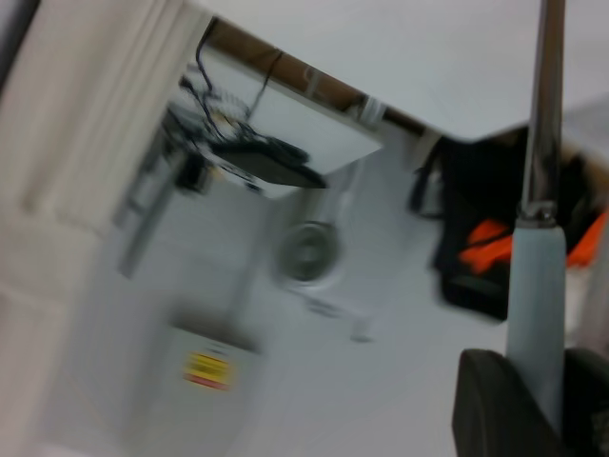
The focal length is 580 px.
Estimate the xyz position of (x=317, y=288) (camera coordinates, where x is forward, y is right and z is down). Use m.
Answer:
(3.129, 0.097, 0.300)

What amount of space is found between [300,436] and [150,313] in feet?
4.159

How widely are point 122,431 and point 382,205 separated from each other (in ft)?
6.766

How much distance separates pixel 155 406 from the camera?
357.2cm

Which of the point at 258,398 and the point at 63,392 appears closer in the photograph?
the point at 63,392

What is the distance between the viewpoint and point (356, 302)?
3.414 metres

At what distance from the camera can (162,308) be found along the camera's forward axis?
138.08 inches

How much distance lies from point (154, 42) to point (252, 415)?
10.632ft

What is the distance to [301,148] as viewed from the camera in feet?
5.686

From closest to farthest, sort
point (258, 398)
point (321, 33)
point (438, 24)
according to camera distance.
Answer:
point (438, 24), point (321, 33), point (258, 398)

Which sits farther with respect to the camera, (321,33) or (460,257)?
(460,257)

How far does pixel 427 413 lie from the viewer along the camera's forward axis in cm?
395.2

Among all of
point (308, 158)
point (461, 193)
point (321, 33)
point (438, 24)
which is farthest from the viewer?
point (461, 193)

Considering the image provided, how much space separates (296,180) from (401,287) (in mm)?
1835

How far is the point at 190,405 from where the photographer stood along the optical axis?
3641mm

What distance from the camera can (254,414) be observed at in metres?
3.733

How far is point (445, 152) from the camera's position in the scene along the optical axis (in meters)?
2.759

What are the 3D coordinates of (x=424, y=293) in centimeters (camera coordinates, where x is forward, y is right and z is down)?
(377.8, 81.7, 39.2)

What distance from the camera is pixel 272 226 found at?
355.8cm

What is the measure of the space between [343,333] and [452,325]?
2.450 ft

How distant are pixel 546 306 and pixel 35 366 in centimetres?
88.3

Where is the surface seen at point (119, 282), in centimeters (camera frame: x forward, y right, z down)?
(336.1, -104.0, 28.2)

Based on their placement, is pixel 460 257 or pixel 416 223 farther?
pixel 416 223
